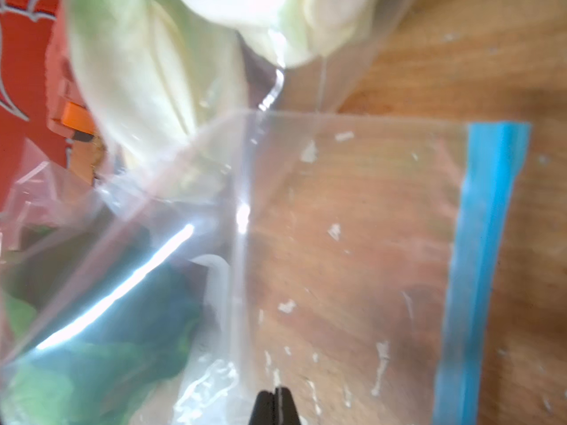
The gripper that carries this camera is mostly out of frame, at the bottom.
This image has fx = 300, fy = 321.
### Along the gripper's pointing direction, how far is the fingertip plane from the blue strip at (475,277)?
0.9 in.

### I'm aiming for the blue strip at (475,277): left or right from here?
Right.

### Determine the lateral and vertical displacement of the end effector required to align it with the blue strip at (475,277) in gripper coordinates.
Right by 2.6 in, up by 1.2 in.

